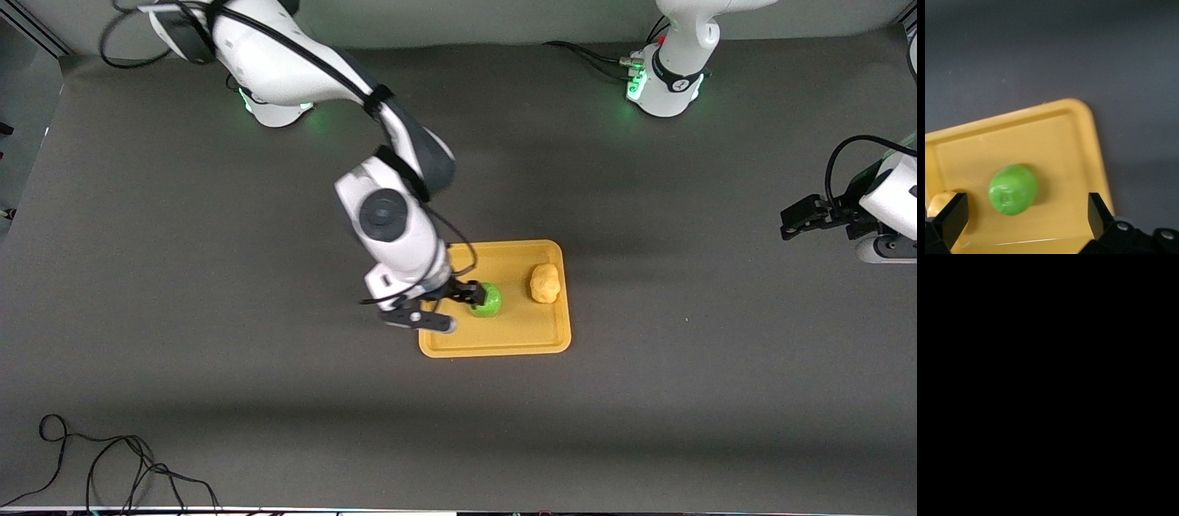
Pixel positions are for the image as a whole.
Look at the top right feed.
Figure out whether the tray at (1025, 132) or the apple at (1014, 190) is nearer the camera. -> the apple
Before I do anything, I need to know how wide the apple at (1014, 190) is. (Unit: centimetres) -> 7.9 centimetres
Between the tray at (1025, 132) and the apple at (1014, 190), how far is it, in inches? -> 3.9 inches
